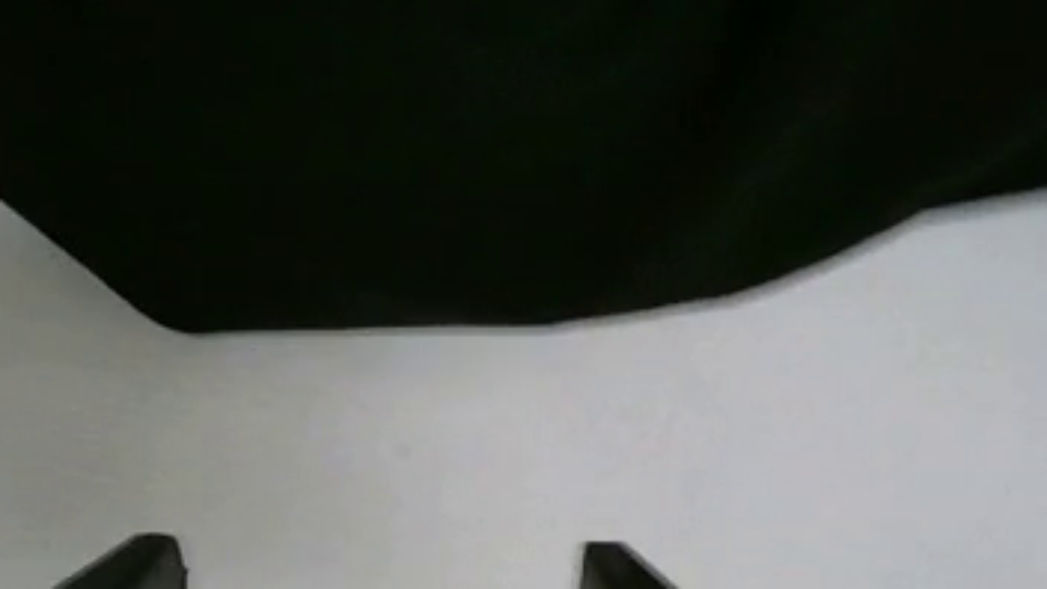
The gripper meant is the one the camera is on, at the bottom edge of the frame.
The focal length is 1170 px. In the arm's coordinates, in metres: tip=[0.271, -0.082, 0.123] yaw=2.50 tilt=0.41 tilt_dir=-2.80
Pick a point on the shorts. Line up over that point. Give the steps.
Shorts: pixel (682, 10)
Going straight down, the gripper lands at: (280, 266)
Offset right in the picture ≈ 0.075 m
Offset up in the picture ≈ 0.047 m
Picture right, in the arm's axes = (cos(yaw), sin(yaw)) = (cos(2.50), sin(2.50)) = (-0.801, 0.598)
Picture up, in the arm's axes = (-sin(yaw), cos(yaw)) = (-0.598, -0.801)
Move = offset right × picture right + offset up × picture up = 0.075 × (-0.801, 0.598) + 0.047 × (-0.598, -0.801) = (-0.088, 0.007) m
Goal = tip + move = (0.271, -0.082) + (-0.088, 0.007) = (0.183, -0.075) m
Length of the move = √((-0.088)² + 0.007²) = 0.088 m
Lined up already (within 0.02 m)? 0.088 ≥ 0.02, so no
